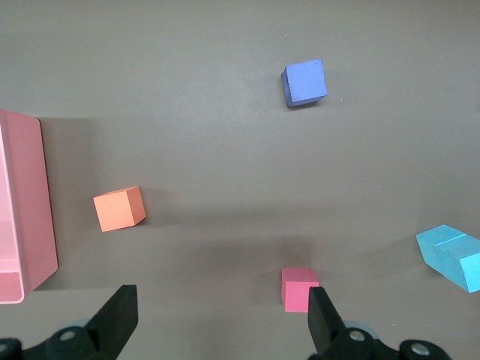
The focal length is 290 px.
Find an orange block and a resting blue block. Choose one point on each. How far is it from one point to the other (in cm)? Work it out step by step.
Orange block: pixel (118, 208), depth ≈ 49.6 cm
Resting blue block: pixel (448, 250), depth ≈ 48.1 cm
Gap in the image plane ≈ 56.1 cm
Depth gap = 49.6 - 48.1 = 1.5 cm
Total distance = √(gap in the image plane² + depth gap²) = √(56.1² + 1.5²) = 56.1 cm
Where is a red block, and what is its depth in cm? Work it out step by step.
Location: (297, 279)
Edges: (300, 268), (300, 311)
Span in the image = 311 - 268 = 43 px
True span ≈ 7.8 cm
Depth = focal length · true span / span in the image = 290 · 7.8 / 43 = 52.6 cm
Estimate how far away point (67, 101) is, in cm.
53.3
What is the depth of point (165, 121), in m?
0.537
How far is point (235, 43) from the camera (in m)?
0.518
